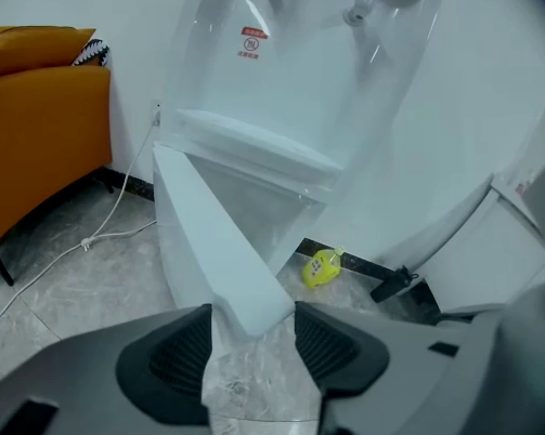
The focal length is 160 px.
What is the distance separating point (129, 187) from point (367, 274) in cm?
126.6

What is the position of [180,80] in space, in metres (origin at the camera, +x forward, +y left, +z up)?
(0.157, 0.114, 0.183)

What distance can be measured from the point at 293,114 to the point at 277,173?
3.33 inches

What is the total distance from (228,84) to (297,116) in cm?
10.3

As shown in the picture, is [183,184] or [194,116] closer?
[183,184]

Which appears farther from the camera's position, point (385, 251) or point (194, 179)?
point (385, 251)

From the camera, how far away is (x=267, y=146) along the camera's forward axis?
0.175m

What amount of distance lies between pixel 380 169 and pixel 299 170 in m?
0.444

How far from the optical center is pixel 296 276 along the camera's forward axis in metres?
0.630

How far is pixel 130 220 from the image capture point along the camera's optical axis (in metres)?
0.499

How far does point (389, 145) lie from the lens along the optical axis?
17.37 inches

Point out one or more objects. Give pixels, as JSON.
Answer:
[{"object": "water dispenser", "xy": [283, 77]}]

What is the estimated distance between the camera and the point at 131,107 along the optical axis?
385 mm

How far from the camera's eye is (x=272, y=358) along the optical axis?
0.368 m

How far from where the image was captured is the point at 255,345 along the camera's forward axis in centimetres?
38.1

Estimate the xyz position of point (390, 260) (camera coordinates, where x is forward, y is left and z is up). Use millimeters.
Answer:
(726, -595, -207)

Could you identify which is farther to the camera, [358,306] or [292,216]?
[358,306]

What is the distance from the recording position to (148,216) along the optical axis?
55.1cm
